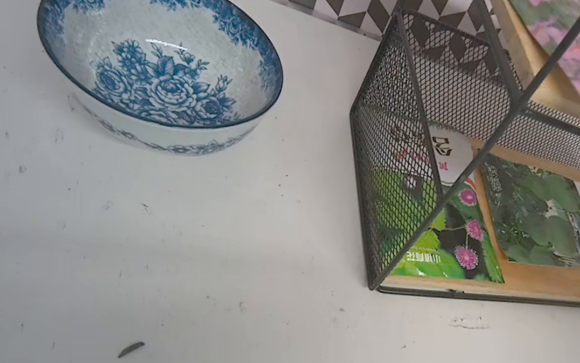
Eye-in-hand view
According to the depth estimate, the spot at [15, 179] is 27.0 cm from the camera.
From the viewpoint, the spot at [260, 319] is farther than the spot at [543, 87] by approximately 7.6 cm.
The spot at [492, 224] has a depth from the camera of 35.5 cm.
